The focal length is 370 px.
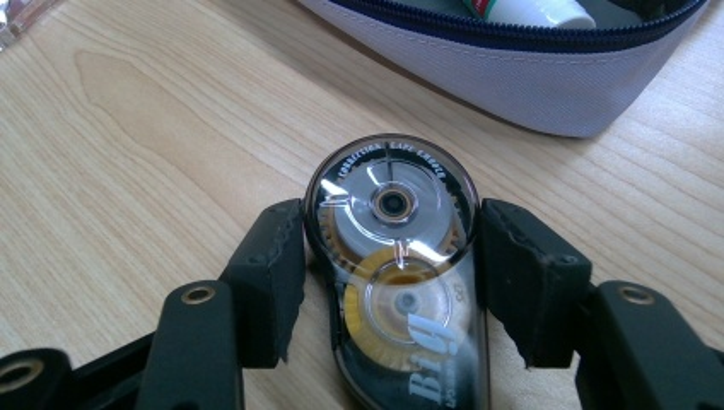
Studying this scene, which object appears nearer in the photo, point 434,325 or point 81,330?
point 434,325

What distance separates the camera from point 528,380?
9.4 centimetres

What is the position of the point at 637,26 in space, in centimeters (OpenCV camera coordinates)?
(7.5, -4.8, 9.9)

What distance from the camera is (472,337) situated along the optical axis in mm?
79

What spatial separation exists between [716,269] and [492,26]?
3.79 inches

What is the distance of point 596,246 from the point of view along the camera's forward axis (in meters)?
0.112

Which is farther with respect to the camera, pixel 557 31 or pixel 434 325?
pixel 557 31

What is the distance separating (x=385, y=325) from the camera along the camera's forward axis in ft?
0.261

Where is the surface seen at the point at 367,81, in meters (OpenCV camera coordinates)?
(0.003, -0.049, 0.146)

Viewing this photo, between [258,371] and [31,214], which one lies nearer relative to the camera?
[258,371]

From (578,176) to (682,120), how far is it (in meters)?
0.051

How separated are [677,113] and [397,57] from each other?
0.349 feet

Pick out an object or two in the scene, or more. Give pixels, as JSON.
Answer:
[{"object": "clear round-headed correction tape dispenser", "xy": [402, 263]}]

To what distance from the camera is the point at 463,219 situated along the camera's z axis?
0.294 feet

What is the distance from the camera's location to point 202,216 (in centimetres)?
11.9

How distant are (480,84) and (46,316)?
149 millimetres

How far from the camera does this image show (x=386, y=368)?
77 mm

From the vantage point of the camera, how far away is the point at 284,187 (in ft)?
0.405
